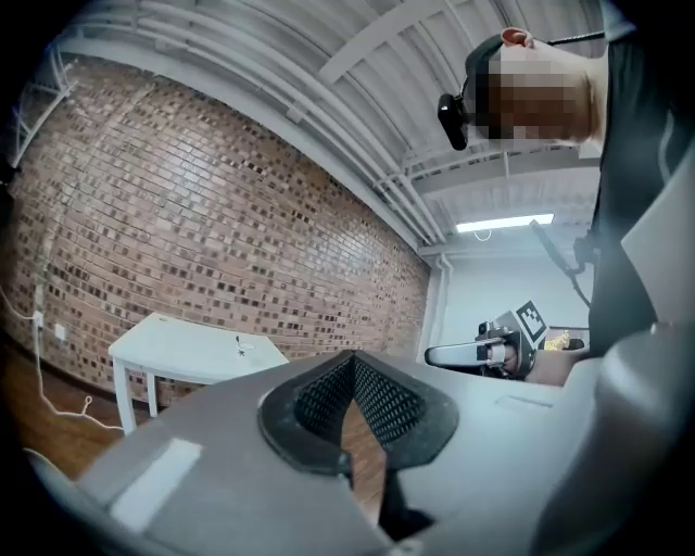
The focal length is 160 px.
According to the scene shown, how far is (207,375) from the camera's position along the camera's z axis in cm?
43.1

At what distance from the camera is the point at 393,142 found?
1552mm

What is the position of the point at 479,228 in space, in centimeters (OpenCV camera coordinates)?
(158.5, -53.8, 163.6)

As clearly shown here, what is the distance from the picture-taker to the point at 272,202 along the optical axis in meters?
1.154

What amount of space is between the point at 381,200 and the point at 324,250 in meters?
1.250

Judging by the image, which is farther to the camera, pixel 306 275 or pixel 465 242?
pixel 465 242

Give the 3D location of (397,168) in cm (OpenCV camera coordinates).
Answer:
(50.8, -106.4, 147.1)

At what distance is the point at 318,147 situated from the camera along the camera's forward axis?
4.683ft

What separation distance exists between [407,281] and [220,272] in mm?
2534

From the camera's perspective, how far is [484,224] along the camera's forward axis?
5.066ft

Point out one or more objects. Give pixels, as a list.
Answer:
- cup (248,349)

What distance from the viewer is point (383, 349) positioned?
2174mm

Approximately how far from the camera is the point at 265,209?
1121 millimetres

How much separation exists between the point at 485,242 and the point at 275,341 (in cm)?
313.9

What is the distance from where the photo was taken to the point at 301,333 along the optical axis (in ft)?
4.378

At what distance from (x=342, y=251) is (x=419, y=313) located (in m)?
2.274

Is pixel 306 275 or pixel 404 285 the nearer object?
pixel 306 275

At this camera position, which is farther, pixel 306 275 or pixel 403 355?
pixel 403 355
